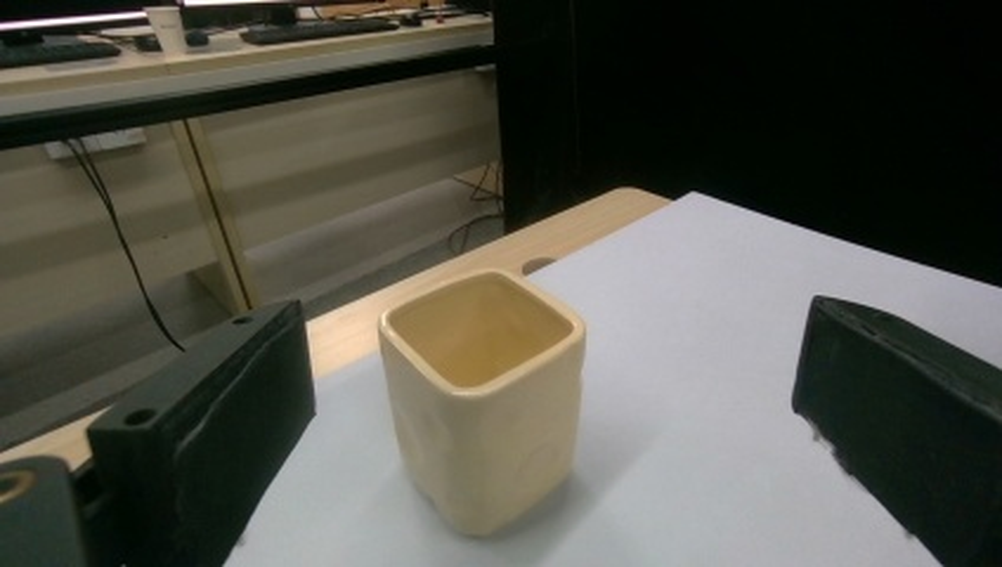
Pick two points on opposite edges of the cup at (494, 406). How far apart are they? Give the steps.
True span ≈ 13.0 cm
Edges: (471, 273), (514, 520)
Span in the image = √((514 - 471)² + (520 - 273)²) = 251 px
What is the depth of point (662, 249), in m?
0.520
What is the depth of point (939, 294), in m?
0.445
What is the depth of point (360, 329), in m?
0.447
